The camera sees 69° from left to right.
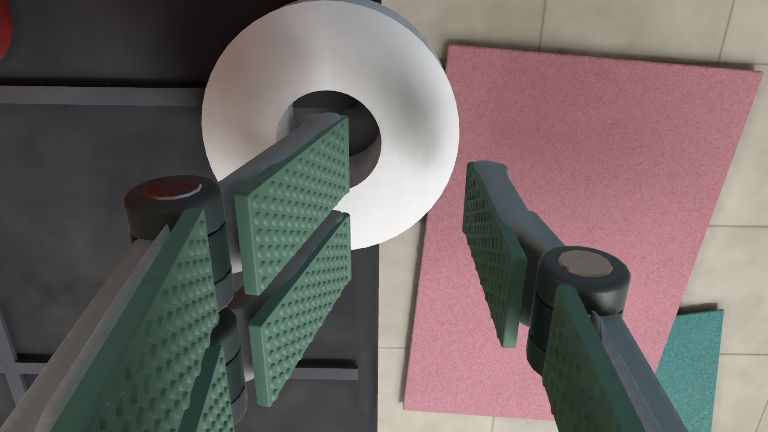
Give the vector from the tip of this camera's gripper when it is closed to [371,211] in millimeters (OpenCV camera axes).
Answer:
(-8, -4, 48)

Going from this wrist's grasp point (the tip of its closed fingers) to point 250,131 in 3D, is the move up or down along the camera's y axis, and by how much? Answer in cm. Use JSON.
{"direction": "up", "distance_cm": 3.4}

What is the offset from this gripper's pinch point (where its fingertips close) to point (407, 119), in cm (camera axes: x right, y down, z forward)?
(0.6, -3.8, 3.2)

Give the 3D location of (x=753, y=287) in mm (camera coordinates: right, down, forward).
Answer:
(736, 142, 1119)

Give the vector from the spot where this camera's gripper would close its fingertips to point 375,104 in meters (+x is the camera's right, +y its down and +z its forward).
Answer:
(-0.006, -0.044, 0.030)

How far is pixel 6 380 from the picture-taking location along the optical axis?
12.46 inches

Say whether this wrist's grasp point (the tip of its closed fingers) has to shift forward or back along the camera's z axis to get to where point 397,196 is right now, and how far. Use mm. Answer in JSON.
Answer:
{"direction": "forward", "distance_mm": 46}

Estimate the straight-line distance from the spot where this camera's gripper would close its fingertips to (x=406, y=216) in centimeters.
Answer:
5.4

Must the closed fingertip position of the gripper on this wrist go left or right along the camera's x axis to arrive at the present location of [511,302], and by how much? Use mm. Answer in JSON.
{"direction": "right", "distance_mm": 28}

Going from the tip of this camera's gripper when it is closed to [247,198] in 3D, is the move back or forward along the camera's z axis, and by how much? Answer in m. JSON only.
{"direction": "back", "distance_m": 0.056}

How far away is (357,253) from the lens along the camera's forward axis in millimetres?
280

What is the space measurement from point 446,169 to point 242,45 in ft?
0.293

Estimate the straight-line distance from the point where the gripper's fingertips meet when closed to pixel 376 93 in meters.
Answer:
0.055

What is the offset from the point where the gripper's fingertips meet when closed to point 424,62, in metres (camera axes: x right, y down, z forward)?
(0.012, -0.058, 0.028)

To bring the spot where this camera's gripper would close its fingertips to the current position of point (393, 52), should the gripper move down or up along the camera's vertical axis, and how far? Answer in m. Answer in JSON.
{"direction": "up", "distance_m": 0.061}

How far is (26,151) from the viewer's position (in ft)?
0.849

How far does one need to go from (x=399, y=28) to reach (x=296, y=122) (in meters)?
0.072

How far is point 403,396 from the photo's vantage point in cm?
125.0

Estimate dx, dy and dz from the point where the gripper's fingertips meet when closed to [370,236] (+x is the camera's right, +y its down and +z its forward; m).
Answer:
(-0.008, 0.006, 0.058)

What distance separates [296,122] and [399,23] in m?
0.073
